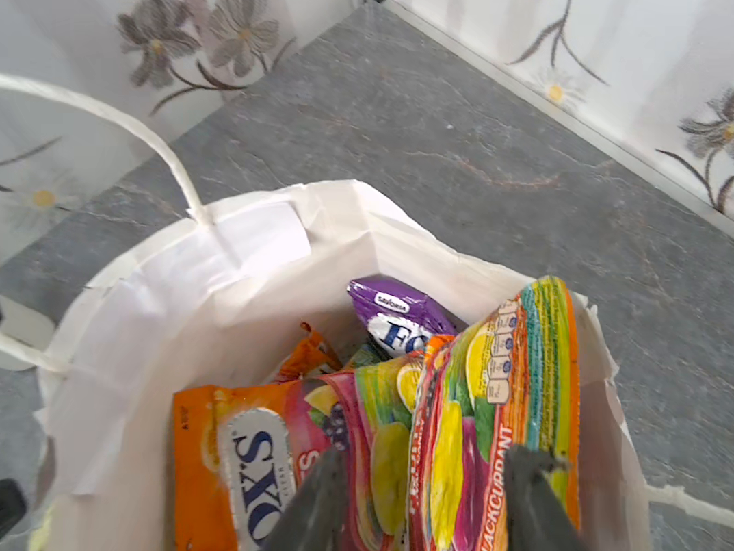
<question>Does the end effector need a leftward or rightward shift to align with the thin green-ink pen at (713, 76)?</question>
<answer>No thin green-ink pen in this image</answer>
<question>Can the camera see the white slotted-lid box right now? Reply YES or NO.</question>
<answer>NO</answer>
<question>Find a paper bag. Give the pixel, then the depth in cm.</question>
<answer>(172, 273), 21 cm</answer>
